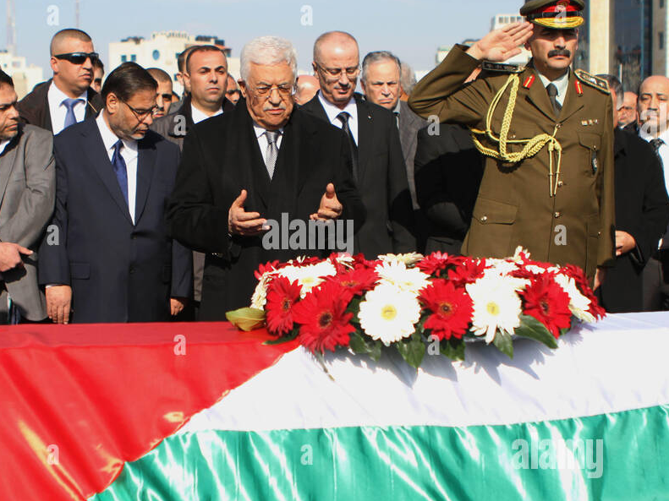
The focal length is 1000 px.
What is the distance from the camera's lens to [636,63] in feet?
210

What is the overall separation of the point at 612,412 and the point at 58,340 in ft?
5.25

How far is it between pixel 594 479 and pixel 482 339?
1.63 feet

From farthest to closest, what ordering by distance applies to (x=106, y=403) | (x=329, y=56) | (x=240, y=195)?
1. (x=329, y=56)
2. (x=240, y=195)
3. (x=106, y=403)

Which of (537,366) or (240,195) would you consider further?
(240,195)

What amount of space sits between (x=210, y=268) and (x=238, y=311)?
1.20m

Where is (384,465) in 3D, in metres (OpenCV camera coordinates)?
(0.14, 0.59, 2.73)

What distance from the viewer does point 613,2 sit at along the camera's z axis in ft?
223

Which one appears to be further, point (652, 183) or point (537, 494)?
point (652, 183)

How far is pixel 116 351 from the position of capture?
2.76 m

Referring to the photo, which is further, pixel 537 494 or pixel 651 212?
pixel 651 212

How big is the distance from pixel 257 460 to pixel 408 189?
9.66 feet

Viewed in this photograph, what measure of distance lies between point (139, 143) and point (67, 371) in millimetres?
2369

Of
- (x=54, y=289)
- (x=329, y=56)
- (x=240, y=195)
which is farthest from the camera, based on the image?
(x=329, y=56)

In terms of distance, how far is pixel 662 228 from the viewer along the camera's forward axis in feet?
18.5

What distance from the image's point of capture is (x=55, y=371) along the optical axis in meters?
2.71

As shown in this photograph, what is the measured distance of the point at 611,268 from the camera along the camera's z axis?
5.18m

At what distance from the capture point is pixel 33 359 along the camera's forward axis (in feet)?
8.87

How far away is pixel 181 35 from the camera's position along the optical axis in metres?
69.3

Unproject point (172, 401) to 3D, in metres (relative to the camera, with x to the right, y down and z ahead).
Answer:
(-0.44, 0.41, 2.72)

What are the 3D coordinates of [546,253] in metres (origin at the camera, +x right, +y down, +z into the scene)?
(0.92, 0.01, 4.37)

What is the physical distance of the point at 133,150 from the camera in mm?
4896

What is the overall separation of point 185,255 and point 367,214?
37.0 inches
